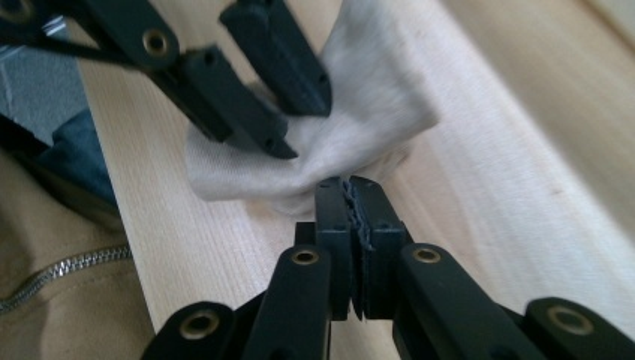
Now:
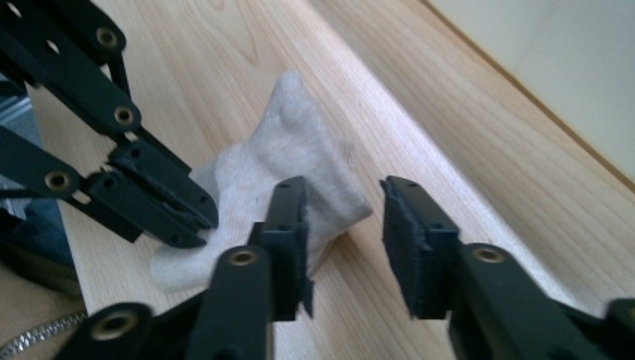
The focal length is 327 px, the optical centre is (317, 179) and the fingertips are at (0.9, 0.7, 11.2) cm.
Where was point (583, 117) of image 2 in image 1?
out of view
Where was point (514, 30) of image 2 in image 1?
out of view
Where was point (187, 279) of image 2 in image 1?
[231, 192]
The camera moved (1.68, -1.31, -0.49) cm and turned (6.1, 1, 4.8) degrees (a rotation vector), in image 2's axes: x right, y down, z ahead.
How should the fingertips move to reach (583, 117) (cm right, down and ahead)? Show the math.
In image 1: out of view, so can't triangulate
Depth by eye ≈ 11.9 cm
Right of the camera = (x − centre x) × depth / focal length = (583 − 317) × 11.9 / 327 = 9.7 cm
Down from the camera = (y − centre y) × depth / focal length = (117 − 179) × 11.9 / 327 = -2.3 cm
From the fingertips = (right, down, depth) − fingertips = (9.7, -2.3, 11.9) − (0.9, 0.7, 11.2) = (8.8, -3.0, 0.7) cm
If I closed now, would that point be between the fingertips? no
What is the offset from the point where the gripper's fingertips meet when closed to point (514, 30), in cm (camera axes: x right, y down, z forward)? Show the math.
In image 1: out of view, so can't triangulate
Depth by eye ≈ 12.2 cm
Right of the camera ≈ 7.5 cm
Down from the camera ≈ -5.6 cm
From the fingertips = (right, down, depth) − fingertips = (7.5, -5.6, 12.2) − (0.9, 0.7, 11.2) = (6.6, -6.3, 1.0) cm
If I closed now, would that point be between the fingertips? no
